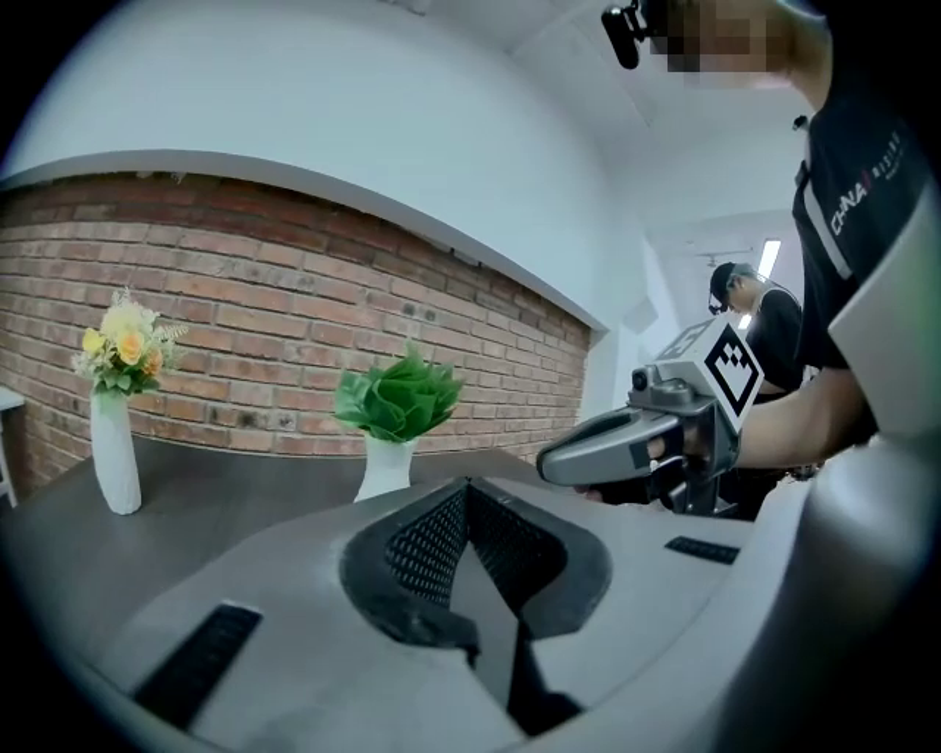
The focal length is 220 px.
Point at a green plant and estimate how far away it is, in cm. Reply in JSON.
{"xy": [397, 403], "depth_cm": 20.2}
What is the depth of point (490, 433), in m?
0.876
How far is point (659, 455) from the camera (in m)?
0.123
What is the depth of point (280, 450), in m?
0.458
